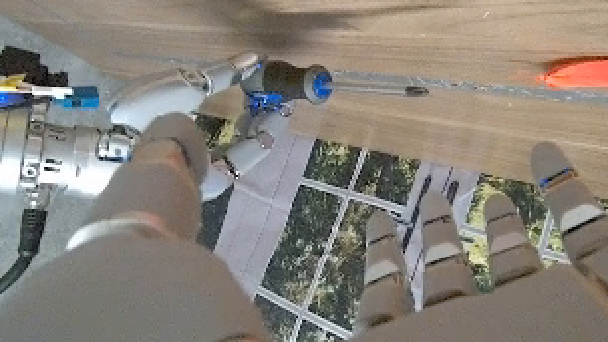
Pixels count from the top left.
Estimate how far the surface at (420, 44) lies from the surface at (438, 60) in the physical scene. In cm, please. ~2.4 centimetres
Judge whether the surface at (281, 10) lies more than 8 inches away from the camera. yes
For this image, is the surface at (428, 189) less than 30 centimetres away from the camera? no
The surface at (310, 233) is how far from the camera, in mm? ~788 millimetres
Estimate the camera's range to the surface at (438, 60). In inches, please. ~14.9 inches
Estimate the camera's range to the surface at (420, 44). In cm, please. ~36.7 centimetres
